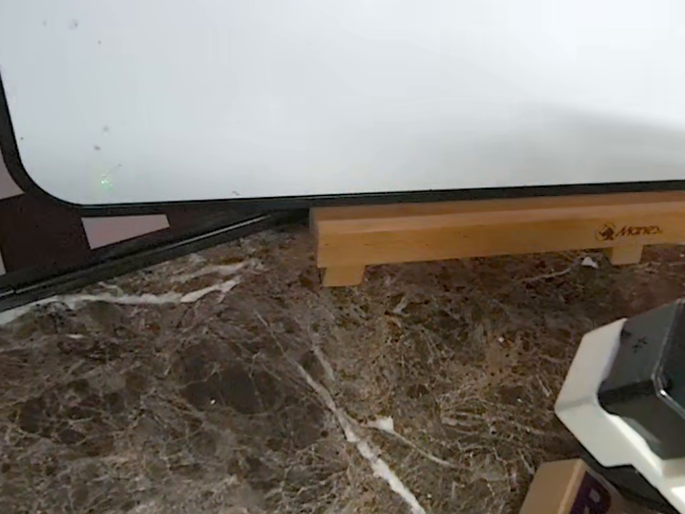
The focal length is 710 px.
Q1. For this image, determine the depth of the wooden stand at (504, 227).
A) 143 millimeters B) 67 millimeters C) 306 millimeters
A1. C

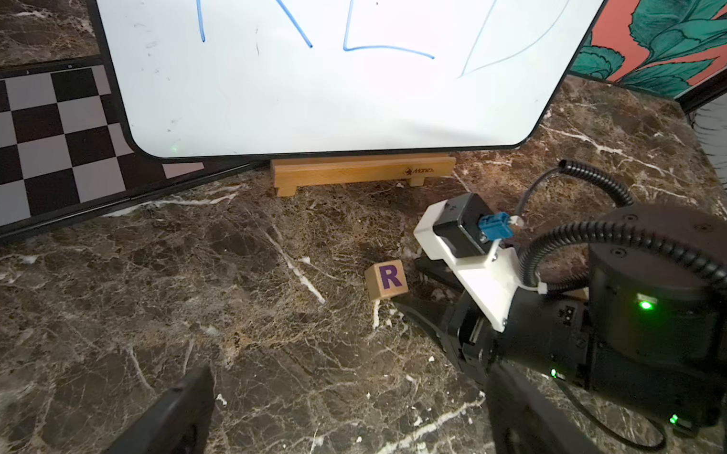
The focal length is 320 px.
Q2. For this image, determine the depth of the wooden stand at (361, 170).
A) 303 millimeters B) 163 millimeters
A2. A

